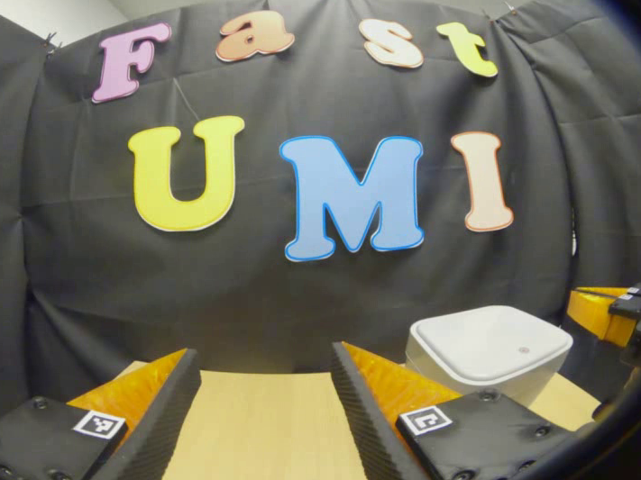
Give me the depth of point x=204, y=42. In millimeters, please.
In this image, the depth of point x=204, y=42 is roughly 636 mm.

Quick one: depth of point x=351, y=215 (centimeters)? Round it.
The z-distance from the camera to point x=351, y=215 is 71 cm.

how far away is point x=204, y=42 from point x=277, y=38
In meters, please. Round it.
The Euclidean distance from point x=277, y=38 to point x=204, y=42 measures 0.23 m.

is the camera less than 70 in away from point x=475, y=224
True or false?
True

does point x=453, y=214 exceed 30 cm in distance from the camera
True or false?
True

